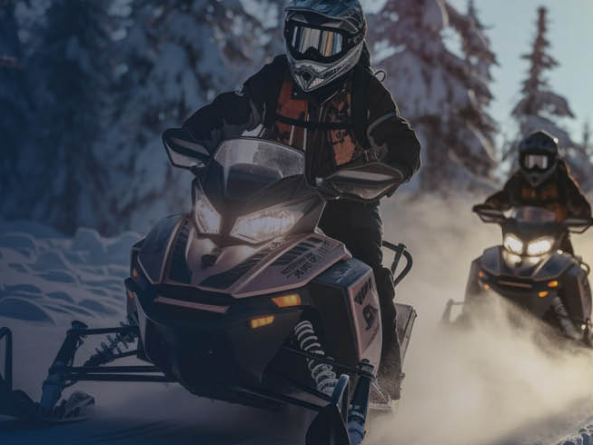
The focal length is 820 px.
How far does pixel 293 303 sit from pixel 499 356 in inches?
159

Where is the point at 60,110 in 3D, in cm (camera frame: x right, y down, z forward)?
(-761, -361, 2646)

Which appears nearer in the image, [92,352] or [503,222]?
[92,352]

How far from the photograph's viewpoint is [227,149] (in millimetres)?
3873

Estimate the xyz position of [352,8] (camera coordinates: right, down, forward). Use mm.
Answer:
(290, -1099, 4204)

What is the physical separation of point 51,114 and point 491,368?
22.6 metres

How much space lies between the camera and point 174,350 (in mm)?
3480

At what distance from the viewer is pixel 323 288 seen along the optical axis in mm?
3677

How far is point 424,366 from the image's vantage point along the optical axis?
6.51 metres

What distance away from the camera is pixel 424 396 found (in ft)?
18.9

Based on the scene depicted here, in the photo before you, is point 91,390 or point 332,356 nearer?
point 332,356

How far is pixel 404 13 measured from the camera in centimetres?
2278

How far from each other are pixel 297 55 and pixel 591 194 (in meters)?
30.3

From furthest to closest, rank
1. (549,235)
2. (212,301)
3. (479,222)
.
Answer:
(479,222) > (549,235) > (212,301)

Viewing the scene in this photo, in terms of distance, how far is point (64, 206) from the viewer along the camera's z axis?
27.0 metres

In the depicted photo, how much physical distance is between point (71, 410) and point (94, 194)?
77.8 ft

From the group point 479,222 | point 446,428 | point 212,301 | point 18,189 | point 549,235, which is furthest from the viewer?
point 18,189

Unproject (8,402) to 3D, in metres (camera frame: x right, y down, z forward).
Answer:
(-1.34, 0.84, 3.84)

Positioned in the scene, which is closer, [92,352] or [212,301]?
[212,301]

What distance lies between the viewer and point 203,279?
348 cm

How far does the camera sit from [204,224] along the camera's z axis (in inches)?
146

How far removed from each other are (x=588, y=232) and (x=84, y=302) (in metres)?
19.7

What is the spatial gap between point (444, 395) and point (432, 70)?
17974 mm
